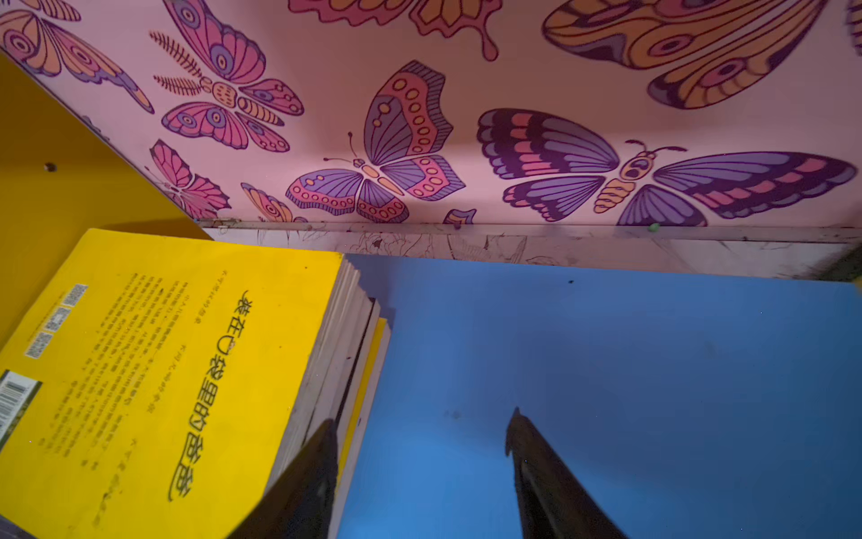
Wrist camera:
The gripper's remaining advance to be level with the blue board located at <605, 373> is 0.071 meters.
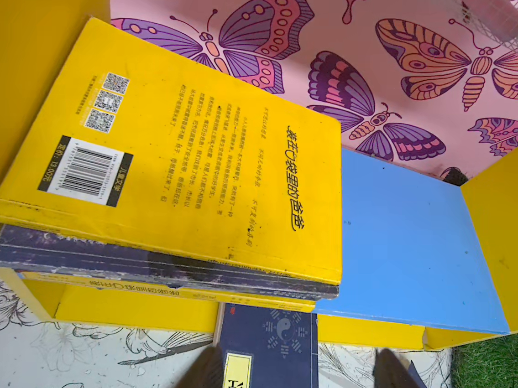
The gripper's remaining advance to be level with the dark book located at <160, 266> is 0.085 meters.
